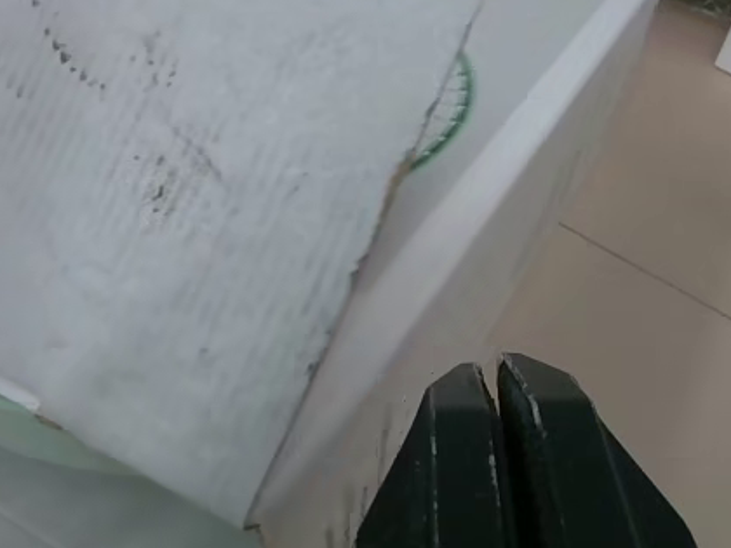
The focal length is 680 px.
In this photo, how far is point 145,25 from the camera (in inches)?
3.99

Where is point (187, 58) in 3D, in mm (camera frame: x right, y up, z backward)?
(-24, 29, -98)

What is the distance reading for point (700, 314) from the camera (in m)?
0.225

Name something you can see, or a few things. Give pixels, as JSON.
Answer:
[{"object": "pale green fan", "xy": [451, 82]}]

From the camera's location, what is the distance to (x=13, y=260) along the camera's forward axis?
104mm

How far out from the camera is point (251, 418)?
0.083 m

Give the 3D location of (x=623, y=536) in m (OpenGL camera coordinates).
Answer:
(0.023, -0.024, -0.058)

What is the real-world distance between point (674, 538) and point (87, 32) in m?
0.101

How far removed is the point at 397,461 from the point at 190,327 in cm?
3.3

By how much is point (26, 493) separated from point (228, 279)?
126 millimetres

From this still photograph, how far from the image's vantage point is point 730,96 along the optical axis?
33.2cm

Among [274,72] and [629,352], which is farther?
[629,352]

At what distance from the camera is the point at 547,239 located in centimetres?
24.3

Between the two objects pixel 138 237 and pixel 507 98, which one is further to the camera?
pixel 507 98

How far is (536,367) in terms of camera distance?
8.3 centimetres

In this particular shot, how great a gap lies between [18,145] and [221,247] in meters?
0.041

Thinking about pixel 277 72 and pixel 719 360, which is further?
pixel 719 360

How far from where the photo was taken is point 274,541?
0.089m
